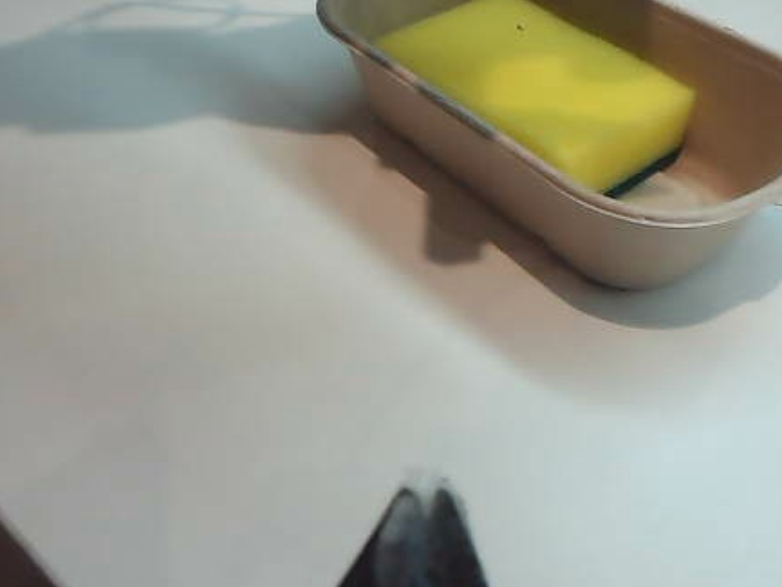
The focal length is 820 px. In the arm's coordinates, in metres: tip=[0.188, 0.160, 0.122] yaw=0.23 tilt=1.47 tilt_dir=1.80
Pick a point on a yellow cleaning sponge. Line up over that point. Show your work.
Yellow cleaning sponge: pixel (596, 111)
Going straight down, the gripper lands: below the picture
Error right in the picture ≈ 0.040 m
Error up in the picture ≈ 0.194 m
Picture right, in the arm's axes = (cos(yaw), sin(yaw)) = (cos(0.23), sin(0.23)) = (0.974, 0.228)
Picture up, in the arm's axes = (-sin(yaw), cos(yaw)) = (-0.228, 0.974)
Move = error right * picture right + error up * picture up = 0.040 * (0.974, 0.228) + 0.194 * (-0.228, 0.974) = (-0.005, 0.198) m
New position = tip + move = (0.188, 0.160) + (-0.005, 0.198) = (0.183, 0.358) m
Length of the move = sqrt((-0.005)^2 + 0.198^2) = 0.198 m
Lined up before moving (within 0.02 m)? 0.198 >= 0.02, so no
